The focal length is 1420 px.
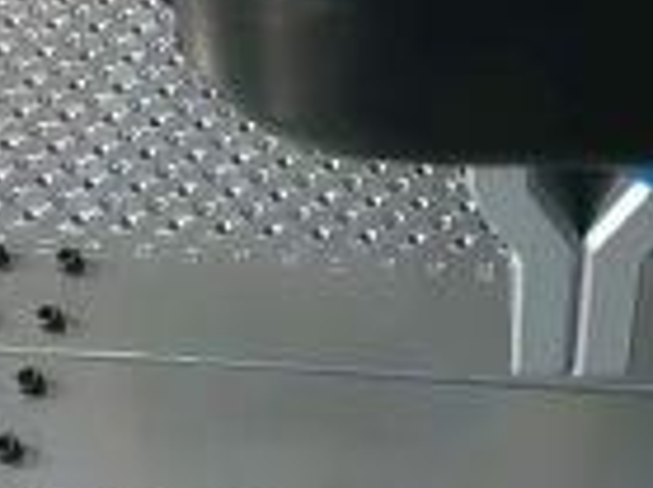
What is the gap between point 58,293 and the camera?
0.578m

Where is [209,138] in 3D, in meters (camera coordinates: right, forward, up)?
(-0.051, 0.633, 0.046)

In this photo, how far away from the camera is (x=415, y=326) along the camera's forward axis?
558mm

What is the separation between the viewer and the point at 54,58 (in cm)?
67.3

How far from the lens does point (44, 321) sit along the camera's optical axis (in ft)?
1.856

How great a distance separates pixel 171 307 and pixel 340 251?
7.2 cm

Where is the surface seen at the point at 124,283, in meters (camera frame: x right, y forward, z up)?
(-0.080, 0.580, -0.016)

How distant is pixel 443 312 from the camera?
22.12 inches

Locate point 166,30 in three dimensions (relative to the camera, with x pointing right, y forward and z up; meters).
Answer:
(-0.074, 0.683, 0.100)

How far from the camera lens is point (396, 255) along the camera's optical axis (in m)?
0.582

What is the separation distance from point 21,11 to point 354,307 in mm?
243

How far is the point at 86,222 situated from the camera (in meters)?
0.604

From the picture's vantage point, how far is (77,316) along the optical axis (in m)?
0.569

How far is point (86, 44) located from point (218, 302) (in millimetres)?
173

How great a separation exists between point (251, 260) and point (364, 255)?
0.046m

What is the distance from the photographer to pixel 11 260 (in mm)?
591

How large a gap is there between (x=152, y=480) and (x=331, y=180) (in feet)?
0.525
